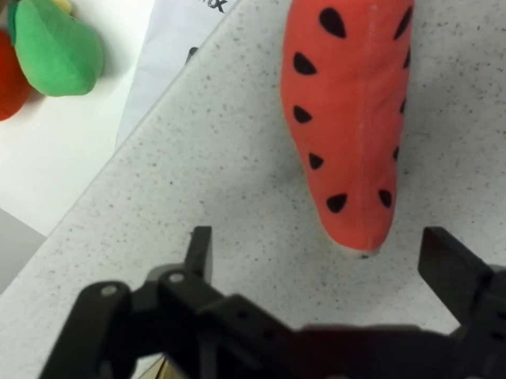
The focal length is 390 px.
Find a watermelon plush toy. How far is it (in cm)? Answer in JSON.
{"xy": [344, 78], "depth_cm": 14.1}
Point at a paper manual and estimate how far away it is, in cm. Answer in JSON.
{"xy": [185, 19], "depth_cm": 32.4}
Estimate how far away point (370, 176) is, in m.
0.162
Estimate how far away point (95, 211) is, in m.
0.231
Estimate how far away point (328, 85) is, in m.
0.145
